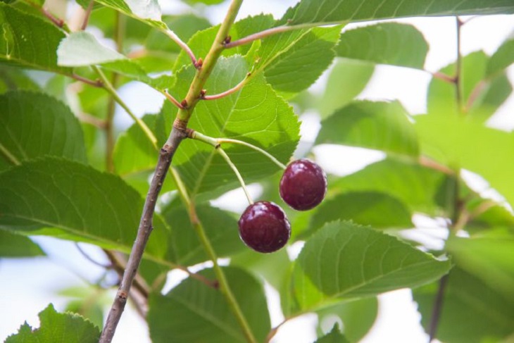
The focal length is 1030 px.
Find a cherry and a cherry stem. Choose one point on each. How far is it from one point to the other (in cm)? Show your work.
Cherry: pixel (264, 227), depth: about 35.3 cm
Cherry stem: pixel (223, 155), depth: about 34.6 cm
Difference in the image plane: about 2.8 cm
Depth difference = 35.3 - 34.6 = 0.7 cm
Distance = sqrt(difference in the image plane^2 + depth difference^2) = sqrt(2.8^2 + 0.7^2) = 2.9 cm
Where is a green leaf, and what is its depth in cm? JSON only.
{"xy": [358, 265], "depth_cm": 39.3}
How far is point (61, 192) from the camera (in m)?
0.384
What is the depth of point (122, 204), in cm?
39.3
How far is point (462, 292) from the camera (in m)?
0.483
